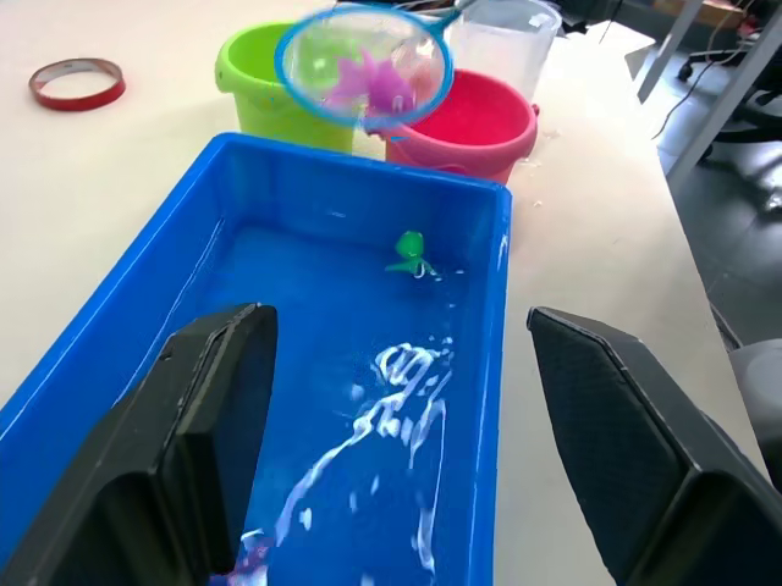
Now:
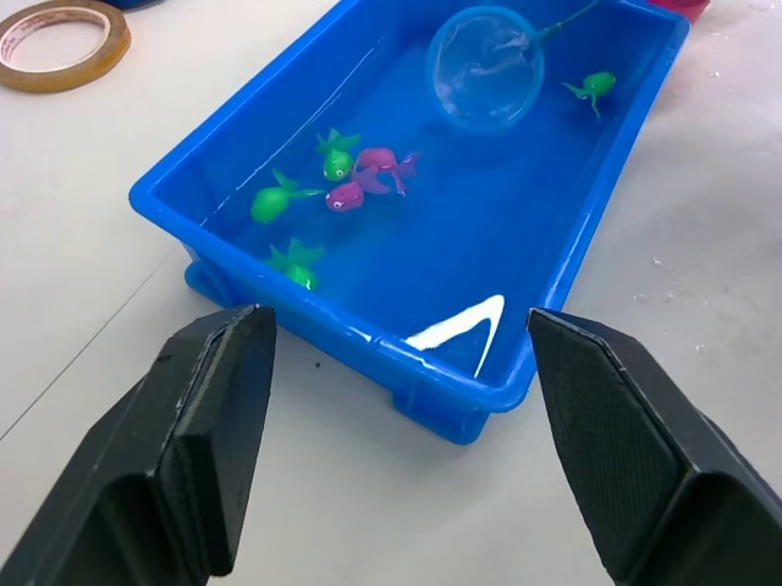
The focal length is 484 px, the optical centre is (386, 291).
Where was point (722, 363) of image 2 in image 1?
hidden
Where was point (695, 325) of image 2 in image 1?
hidden
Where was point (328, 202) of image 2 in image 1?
hidden
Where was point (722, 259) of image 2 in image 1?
hidden
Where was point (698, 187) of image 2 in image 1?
hidden
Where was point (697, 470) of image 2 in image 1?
on the gripper
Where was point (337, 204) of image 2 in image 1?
hidden
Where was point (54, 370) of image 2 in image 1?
out of view
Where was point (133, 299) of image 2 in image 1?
out of view
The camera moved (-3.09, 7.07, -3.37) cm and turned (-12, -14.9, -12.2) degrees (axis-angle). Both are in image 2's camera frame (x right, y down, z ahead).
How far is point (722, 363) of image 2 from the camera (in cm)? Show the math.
Match in image 1: hidden, so can't triangulate
Estimated depth ≈ 25.4 cm
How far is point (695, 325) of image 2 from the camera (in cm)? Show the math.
Match in image 1: hidden, so can't triangulate
Estimated depth ≈ 26.6 cm
